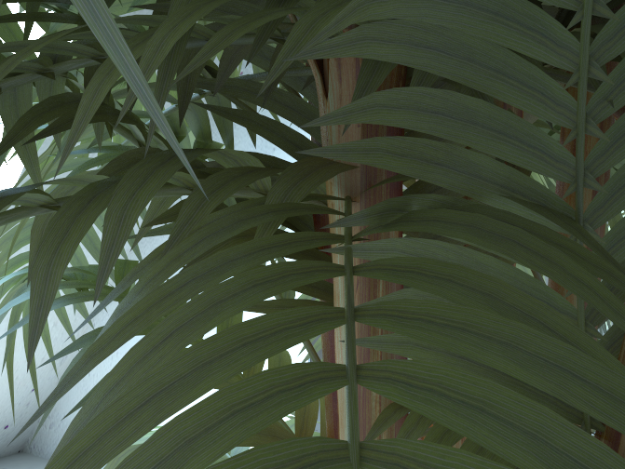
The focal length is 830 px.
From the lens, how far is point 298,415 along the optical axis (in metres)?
0.42

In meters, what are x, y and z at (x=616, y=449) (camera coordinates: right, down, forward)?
(0.10, 0.07, 0.28)

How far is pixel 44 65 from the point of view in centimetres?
29

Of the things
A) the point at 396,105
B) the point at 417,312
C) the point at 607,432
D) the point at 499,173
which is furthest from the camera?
the point at 607,432

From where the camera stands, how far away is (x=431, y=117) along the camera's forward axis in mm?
237

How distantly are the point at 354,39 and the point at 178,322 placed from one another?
0.08 meters

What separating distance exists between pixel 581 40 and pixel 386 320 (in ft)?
0.29

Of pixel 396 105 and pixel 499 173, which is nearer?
pixel 396 105

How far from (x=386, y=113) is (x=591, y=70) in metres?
0.05

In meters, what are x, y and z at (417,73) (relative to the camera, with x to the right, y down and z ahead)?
(0.03, -0.05, 0.26)

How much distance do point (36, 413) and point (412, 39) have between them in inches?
5.4

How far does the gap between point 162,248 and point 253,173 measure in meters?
0.05

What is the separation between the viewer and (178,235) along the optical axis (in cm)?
26

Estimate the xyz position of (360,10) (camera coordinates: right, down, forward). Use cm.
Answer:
(1, -5, 19)

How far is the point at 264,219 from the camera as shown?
0.26 meters

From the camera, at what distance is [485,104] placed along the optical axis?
0.78 feet

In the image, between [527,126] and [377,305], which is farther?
[527,126]

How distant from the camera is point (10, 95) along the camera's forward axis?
1.08 feet

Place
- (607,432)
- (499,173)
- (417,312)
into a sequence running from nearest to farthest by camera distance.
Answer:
(417,312) < (499,173) < (607,432)

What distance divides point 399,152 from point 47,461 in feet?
7.60

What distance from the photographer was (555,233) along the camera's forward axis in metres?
0.24

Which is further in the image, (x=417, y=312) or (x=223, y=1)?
(x=223, y=1)

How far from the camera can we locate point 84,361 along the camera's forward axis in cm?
21
